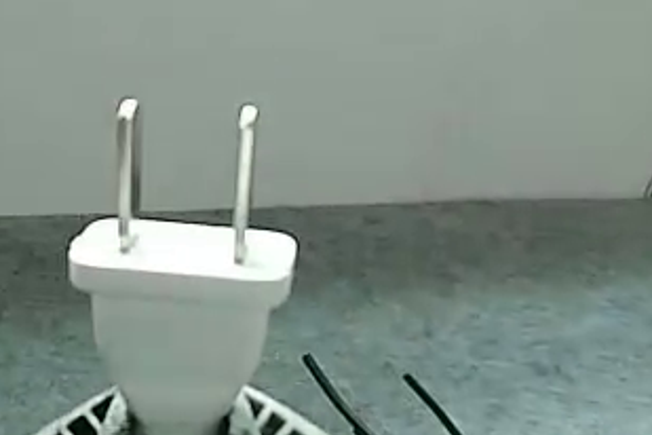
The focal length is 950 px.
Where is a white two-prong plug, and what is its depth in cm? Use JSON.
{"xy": [186, 296], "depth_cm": 10.6}
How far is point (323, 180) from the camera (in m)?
0.566
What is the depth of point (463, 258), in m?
0.557
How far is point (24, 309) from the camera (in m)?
0.427
